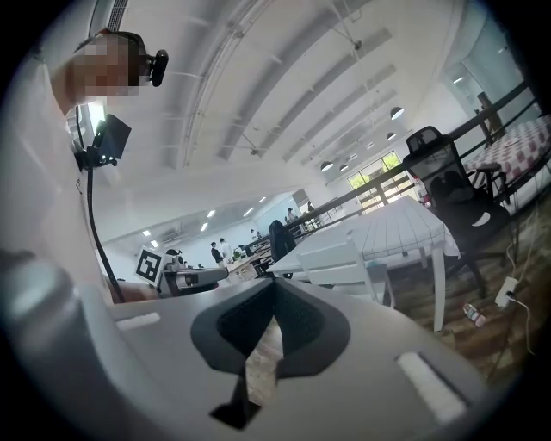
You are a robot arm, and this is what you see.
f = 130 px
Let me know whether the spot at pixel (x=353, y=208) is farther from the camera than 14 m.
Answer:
no
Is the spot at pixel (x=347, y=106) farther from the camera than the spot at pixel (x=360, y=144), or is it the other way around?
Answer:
spot at pixel (x=360, y=144)
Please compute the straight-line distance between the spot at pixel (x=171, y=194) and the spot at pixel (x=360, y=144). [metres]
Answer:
7.44
